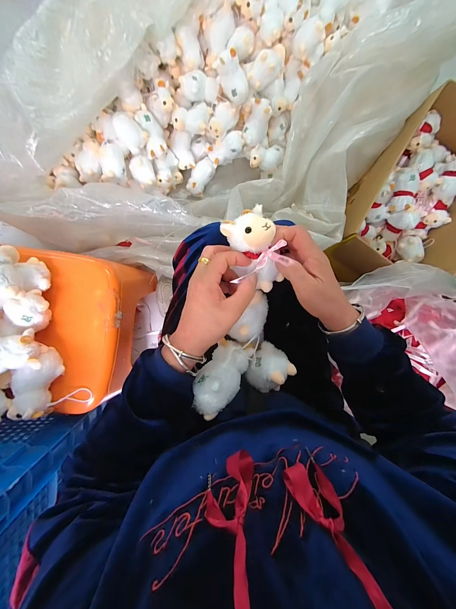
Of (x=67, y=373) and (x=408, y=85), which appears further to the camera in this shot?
(x=408, y=85)

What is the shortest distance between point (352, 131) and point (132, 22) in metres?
0.546

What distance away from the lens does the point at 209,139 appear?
2.577ft

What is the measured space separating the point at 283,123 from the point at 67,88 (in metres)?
0.602

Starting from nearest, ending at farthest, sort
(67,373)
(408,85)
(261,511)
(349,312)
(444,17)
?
(261,511)
(349,312)
(67,373)
(444,17)
(408,85)

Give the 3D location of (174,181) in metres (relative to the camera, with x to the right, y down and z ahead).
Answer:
(-0.174, -0.400, 0.792)

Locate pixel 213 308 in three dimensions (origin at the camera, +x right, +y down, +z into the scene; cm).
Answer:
(-1.8, 0.4, 29.1)

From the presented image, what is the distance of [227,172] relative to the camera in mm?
856

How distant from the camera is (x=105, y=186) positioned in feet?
2.045

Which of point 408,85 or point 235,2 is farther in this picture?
point 408,85

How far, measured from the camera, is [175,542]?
7.82 inches

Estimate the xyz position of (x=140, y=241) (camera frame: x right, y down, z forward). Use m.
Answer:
(-0.247, -0.176, 0.681)

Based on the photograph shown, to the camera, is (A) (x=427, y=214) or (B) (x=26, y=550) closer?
(B) (x=26, y=550)

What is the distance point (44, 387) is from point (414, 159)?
3.652 feet

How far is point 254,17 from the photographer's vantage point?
0.638m

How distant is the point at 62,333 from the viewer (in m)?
0.509

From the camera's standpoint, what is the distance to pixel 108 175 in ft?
2.130

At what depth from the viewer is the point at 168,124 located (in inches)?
28.33

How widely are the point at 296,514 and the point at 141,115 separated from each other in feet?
2.852

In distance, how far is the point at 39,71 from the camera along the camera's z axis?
1.716ft

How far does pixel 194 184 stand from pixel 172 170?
0.079m

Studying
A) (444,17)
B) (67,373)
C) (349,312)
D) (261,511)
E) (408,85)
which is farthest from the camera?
(408,85)

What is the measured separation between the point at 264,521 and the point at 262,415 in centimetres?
15.2
